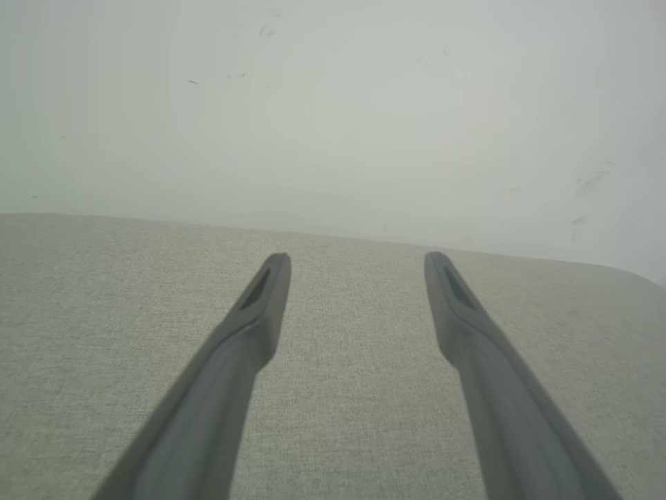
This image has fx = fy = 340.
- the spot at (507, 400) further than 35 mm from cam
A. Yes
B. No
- A. Yes
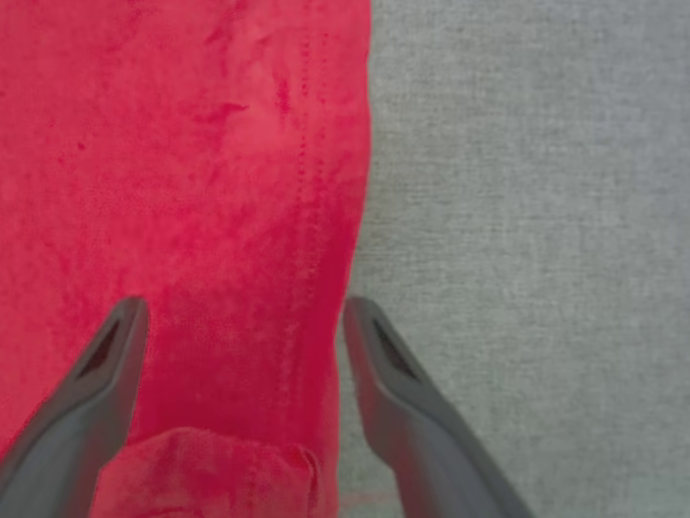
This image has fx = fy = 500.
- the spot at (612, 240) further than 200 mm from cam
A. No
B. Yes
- A. No
